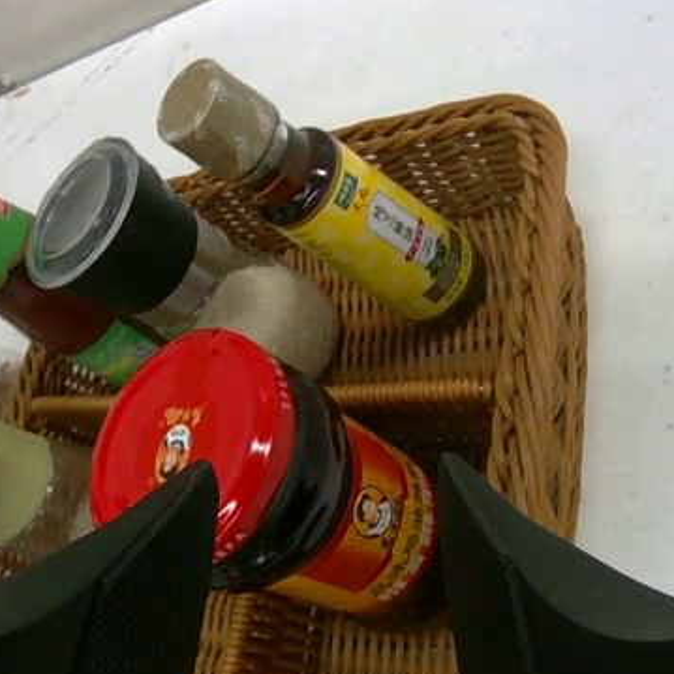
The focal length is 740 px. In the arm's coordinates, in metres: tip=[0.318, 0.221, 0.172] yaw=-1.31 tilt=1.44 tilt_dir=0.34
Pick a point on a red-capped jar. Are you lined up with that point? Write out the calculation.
Red-capped jar: at (323, 507)
Spot straight below the gripper: (569, 617)
Gap right in the image ≈ -0.023 m
Gap up in the image ≈ 0.009 m
Image right, in the arm's axes = (cos(yaw), sin(yaw)) = (cos(-1.31), sin(-1.31)) = (0.258, -0.966)
Image up, in the arm's axes = (-sin(yaw), cos(yaw)) = (0.966, 0.258)
Move = gap right × image right + gap up × image up = -0.023 × (0.258, -0.966) + 0.009 × (0.966, 0.258) = (0.003, 0.025) m
Goal = tip + move = (0.318, 0.221) + (0.003, 0.025) = (0.321, 0.246) m
Length of the move = √(0.003² + 0.025²) = 0.025 m
Lined up (within 0.02 m)? 0.025 ≥ 0.02, so no
